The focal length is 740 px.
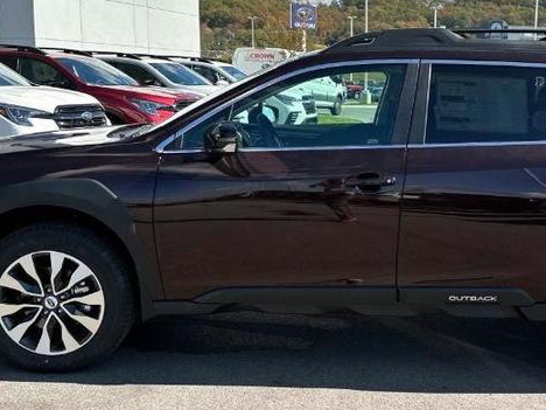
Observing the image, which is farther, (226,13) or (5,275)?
(226,13)

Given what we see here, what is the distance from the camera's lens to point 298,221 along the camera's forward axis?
3.60 meters

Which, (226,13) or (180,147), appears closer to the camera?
(180,147)

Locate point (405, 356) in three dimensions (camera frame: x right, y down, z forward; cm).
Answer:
(73, 83, 405)

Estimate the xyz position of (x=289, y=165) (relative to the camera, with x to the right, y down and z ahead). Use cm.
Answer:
(8, -20, 363)

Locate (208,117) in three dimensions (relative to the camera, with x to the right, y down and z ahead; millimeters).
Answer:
(-323, -443, 3764)

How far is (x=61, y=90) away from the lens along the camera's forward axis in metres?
9.95

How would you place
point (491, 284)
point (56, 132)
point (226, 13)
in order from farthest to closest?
point (226, 13)
point (56, 132)
point (491, 284)

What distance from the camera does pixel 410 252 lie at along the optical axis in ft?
11.7

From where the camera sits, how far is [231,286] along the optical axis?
3725mm

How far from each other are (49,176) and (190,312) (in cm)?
96

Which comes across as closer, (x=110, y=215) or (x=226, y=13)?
(x=110, y=215)

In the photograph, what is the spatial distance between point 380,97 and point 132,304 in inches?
65.0

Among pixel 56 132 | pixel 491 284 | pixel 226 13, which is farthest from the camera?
pixel 226 13

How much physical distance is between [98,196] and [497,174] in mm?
1941

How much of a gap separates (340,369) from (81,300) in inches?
53.7

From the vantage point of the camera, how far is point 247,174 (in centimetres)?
365

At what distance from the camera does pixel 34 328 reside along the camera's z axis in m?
3.89

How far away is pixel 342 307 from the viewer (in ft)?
12.0

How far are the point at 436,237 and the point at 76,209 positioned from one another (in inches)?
69.6

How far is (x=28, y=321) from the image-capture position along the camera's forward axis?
3879 mm

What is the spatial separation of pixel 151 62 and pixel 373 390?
1214cm

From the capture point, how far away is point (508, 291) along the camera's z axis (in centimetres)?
353
